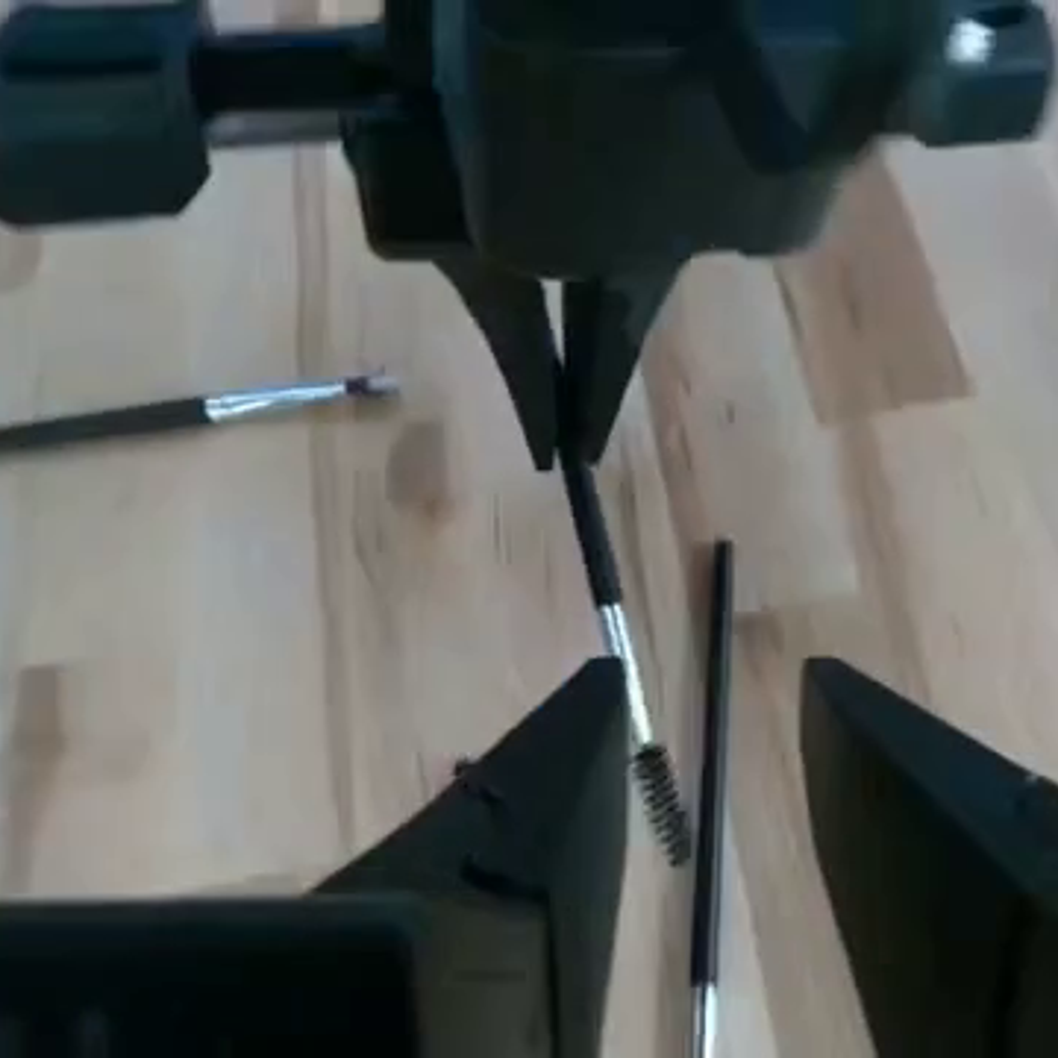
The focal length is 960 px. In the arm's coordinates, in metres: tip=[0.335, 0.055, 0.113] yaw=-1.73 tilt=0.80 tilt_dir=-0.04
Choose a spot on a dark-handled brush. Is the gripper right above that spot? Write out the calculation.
Dark-handled brush: at (186, 412)
Where the gripper would land: (748, 833)
Offset right in the image: about -0.154 m
Offset up in the image: about 0.116 m
Image right, in the arm's axes = (cos(yaw), sin(yaw)) = (cos(-1.73), sin(-1.73)) = (-0.159, -0.987)
Image up, in the arm's axes = (-sin(yaw), cos(yaw)) = (0.987, -0.159)
Move = offset right * image right + offset up * image up = -0.154 * (-0.159, -0.987) + 0.116 * (0.987, -0.159) = (0.139, 0.134) m
Target = tip + move = (0.335, 0.055) + (0.139, 0.134) = (0.474, 0.189) m
Length of the move = sqrt(0.139^2 + 0.134^2) = 0.193 m
Lined up (within 0.02 m)? 0.193 >= 0.02, so no
